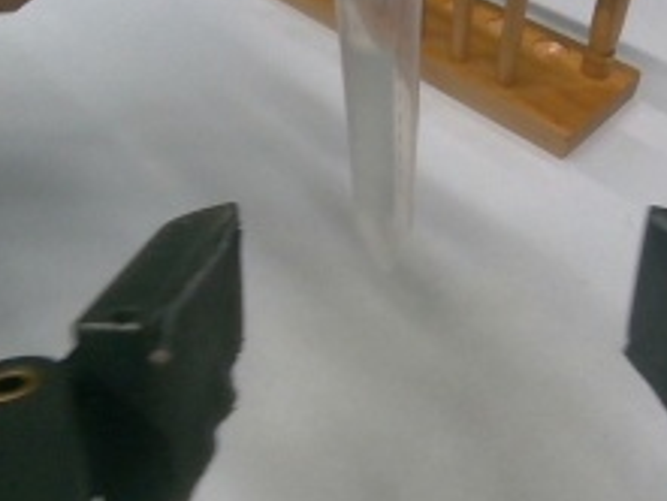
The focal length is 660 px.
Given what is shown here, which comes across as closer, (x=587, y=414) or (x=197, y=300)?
(x=197, y=300)

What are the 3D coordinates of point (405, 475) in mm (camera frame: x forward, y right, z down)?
(218, 24, 74)

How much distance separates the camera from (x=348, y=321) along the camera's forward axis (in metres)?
0.26

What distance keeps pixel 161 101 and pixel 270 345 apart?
0.537 ft

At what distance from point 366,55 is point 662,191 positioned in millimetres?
217

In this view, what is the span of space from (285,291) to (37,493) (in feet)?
0.70

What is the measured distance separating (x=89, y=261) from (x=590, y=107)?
9.31 inches

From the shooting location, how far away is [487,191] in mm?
293

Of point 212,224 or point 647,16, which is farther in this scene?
point 647,16

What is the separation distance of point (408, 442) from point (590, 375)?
7.1 centimetres

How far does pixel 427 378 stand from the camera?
0.24 m

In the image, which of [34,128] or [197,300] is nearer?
[197,300]

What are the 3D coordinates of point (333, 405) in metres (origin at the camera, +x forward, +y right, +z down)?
(0.235, 0.000, 0.055)

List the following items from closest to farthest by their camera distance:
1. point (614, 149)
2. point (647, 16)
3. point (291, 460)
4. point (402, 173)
point (402, 173), point (291, 460), point (614, 149), point (647, 16)

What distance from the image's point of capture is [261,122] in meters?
0.33

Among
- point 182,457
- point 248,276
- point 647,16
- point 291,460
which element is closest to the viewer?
point 182,457

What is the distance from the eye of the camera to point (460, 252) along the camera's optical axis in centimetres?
27.4

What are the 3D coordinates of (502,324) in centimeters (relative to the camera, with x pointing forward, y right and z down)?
(25.1, 6.5, 2.8)

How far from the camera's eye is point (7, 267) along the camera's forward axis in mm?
283

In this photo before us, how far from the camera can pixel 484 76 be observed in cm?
32.0

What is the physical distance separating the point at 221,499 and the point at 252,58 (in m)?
0.24

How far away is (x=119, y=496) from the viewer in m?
0.08

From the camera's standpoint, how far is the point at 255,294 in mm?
267
